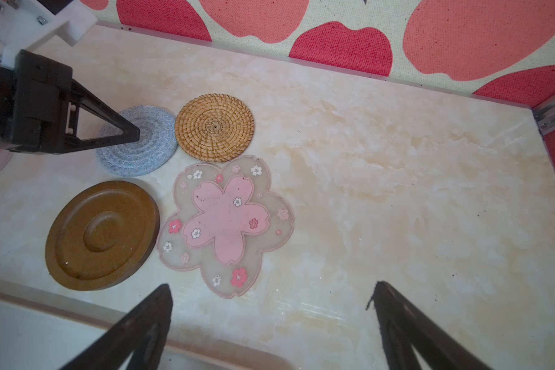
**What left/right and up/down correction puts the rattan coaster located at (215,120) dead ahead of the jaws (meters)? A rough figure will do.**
left by 0.08 / up by 0.02

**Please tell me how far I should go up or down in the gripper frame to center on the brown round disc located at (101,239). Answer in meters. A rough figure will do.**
down by 0.07

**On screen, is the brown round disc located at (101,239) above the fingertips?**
yes

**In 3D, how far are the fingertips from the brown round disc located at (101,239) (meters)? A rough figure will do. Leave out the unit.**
0.23

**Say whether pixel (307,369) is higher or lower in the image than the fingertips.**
lower

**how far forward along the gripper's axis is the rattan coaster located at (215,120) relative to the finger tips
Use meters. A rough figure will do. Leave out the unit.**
0.24

